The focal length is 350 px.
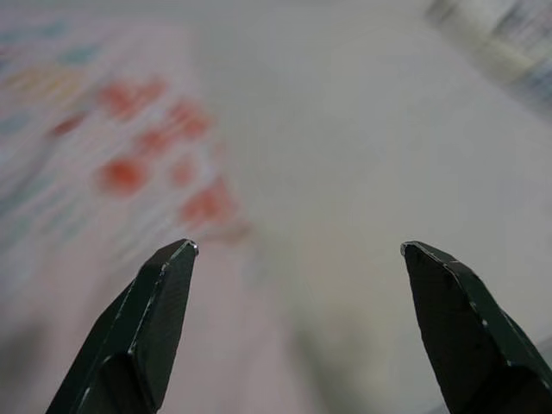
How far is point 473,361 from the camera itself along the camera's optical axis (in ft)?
0.24

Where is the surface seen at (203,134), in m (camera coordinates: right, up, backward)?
(-0.071, 0.068, -0.339)

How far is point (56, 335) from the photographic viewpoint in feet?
0.62

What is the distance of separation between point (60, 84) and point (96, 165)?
86 millimetres

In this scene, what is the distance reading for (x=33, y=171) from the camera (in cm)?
22.8

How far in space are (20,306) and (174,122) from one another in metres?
0.20

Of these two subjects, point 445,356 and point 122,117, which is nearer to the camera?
point 445,356

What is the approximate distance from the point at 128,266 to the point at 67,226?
45 millimetres

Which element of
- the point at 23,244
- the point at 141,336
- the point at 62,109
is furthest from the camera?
the point at 62,109

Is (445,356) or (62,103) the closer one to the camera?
(445,356)

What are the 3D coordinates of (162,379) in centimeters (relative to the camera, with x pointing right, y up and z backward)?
(-2.7, -4.0, -8.1)

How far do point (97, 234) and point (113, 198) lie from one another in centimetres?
2.9

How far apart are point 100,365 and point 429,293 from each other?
81 mm

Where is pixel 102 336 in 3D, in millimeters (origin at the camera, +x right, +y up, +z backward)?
(-34, -26, -69)

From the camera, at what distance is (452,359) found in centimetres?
8.1

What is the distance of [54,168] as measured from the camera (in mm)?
234

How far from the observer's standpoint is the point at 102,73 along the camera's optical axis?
0.31 m

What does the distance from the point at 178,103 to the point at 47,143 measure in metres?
0.14

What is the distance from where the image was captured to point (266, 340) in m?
0.26

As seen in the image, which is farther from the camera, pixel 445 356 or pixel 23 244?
pixel 23 244

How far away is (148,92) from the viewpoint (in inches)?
13.00

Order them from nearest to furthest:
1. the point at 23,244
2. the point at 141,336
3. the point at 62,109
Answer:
the point at 141,336, the point at 23,244, the point at 62,109

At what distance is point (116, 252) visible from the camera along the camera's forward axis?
0.744 feet
